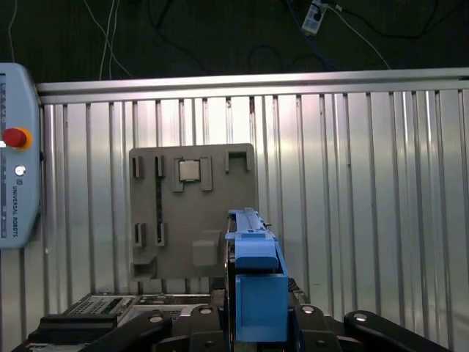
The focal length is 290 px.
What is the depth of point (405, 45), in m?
1.357
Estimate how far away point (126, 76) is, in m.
1.335
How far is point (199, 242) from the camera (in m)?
0.347
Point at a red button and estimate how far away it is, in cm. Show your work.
Pixel: (13, 137)
Edges: (14, 128), (14, 147)
Size in pixels = 147 - 128 = 19 px
Real size ≈ 2.8 cm
Depth = focal length × real size / size in pixels = 290 × 2.8 / 19 = 42.7 cm
